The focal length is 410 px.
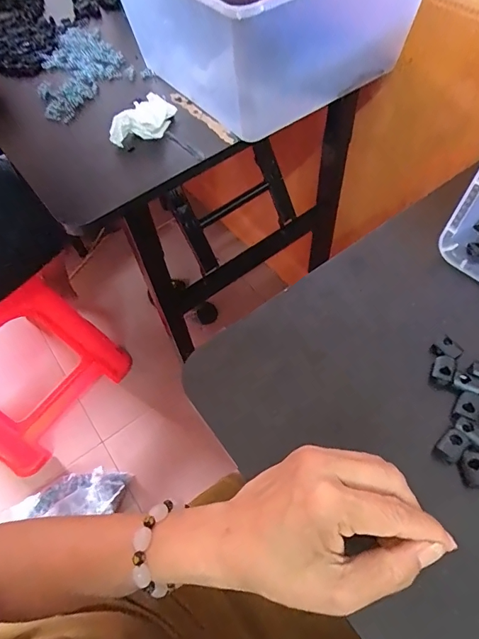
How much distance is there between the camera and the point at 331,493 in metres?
0.209

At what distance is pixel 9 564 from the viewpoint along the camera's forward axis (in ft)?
0.973

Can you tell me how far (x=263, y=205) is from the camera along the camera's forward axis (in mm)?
1107

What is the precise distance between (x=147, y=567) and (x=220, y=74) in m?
0.522

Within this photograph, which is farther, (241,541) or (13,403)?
(13,403)

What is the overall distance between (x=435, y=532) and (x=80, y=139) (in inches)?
24.18

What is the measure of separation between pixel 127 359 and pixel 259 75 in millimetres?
850

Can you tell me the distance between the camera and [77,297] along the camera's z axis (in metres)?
1.214

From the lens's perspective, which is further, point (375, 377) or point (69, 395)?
point (69, 395)

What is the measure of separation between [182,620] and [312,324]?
0.306m

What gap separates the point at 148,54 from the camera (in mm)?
555

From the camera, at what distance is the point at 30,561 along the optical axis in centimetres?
29.1

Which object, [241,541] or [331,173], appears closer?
[241,541]

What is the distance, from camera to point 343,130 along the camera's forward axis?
1.961 feet

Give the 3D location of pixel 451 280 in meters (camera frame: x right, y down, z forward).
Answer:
(0.183, -0.033, 0.353)

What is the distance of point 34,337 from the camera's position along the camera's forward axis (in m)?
1.095

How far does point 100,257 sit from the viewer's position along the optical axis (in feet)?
4.251

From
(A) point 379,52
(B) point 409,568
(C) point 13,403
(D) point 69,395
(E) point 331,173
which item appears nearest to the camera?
(B) point 409,568

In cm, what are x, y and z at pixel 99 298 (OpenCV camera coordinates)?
(-43.0, -6.4, 125.5)

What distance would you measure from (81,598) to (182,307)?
17.01 inches

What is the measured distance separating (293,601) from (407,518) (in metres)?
0.076

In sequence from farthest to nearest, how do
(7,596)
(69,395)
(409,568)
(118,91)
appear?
(69,395)
(118,91)
(7,596)
(409,568)

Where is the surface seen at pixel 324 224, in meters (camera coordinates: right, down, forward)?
(0.153, -0.169, 0.731)
